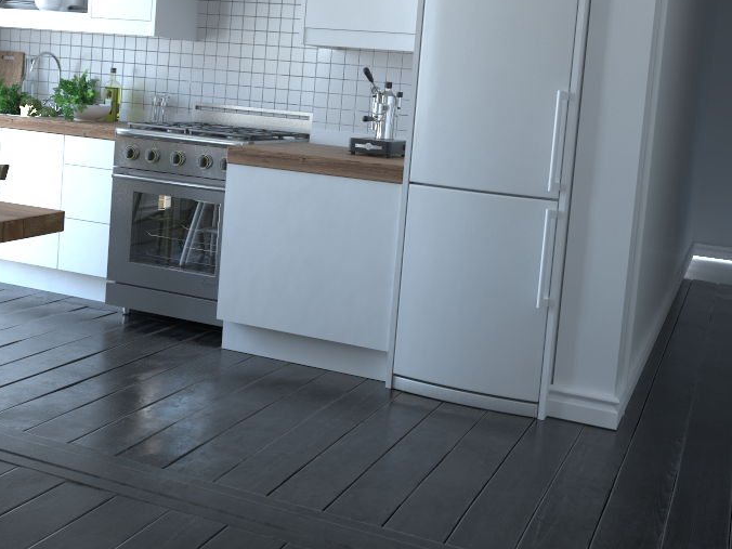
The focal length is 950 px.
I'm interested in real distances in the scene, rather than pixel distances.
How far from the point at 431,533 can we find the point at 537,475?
58 centimetres

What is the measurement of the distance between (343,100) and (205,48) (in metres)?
0.90

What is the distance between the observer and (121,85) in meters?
5.08

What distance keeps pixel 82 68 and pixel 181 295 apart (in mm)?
1633

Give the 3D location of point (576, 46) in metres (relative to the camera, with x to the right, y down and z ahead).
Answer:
(0.75, -0.81, 3.34)

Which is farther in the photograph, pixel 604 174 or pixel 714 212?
pixel 714 212

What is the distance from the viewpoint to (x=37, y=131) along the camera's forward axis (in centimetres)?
480

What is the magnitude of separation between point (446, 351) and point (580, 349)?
1.63ft

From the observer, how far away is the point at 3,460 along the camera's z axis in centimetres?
284

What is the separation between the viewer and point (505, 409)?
3635 mm

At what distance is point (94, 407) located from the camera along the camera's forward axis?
3333 millimetres

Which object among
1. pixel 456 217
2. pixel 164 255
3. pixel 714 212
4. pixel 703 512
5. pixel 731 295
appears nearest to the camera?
pixel 703 512

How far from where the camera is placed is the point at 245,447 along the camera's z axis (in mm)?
3098

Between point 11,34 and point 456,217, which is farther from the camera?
point 11,34

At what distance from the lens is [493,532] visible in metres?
2.67

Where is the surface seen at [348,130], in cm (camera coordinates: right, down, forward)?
(-8, -68, 447)

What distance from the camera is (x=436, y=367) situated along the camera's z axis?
12.1 feet

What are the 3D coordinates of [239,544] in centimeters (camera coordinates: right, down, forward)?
(-32, 67, 248)

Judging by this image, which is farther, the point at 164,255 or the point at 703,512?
the point at 164,255

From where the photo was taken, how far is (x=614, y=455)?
3310mm

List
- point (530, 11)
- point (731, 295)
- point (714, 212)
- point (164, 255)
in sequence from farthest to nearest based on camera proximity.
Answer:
1. point (714, 212)
2. point (731, 295)
3. point (164, 255)
4. point (530, 11)

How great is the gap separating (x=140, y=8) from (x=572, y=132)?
2.30 metres

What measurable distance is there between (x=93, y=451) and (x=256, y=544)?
0.74 meters
